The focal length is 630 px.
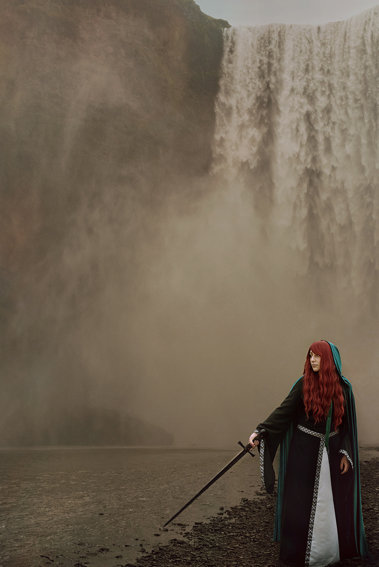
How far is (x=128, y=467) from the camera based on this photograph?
14610mm

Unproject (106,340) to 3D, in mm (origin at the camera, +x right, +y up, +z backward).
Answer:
(-2991, -2086, -23006)

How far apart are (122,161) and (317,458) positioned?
63.8 ft

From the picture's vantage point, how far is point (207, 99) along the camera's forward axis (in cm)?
2512

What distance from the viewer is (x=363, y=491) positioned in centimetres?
1021

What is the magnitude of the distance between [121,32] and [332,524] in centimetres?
2216

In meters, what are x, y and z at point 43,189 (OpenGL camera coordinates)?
(-5.32, 3.43, -23.48)

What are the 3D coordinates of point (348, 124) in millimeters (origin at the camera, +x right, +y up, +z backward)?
(5790, 5787, -22977)

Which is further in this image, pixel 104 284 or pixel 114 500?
pixel 104 284

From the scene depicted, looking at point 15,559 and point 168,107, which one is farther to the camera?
point 168,107

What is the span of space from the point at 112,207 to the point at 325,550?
758 inches

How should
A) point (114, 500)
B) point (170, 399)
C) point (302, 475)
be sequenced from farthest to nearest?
point (170, 399) > point (114, 500) > point (302, 475)

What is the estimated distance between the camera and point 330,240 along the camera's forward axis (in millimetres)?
22618

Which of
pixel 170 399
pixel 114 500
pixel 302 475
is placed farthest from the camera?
pixel 170 399

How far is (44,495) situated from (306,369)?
669cm

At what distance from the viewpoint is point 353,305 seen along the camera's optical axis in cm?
2239

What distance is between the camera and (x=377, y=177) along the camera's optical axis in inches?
891

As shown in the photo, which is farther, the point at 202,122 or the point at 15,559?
the point at 202,122

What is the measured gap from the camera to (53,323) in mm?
22977

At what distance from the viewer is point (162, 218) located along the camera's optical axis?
80.3ft

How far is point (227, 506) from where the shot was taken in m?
9.67

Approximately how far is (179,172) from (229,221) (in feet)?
8.98

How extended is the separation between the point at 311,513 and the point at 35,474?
8960 millimetres
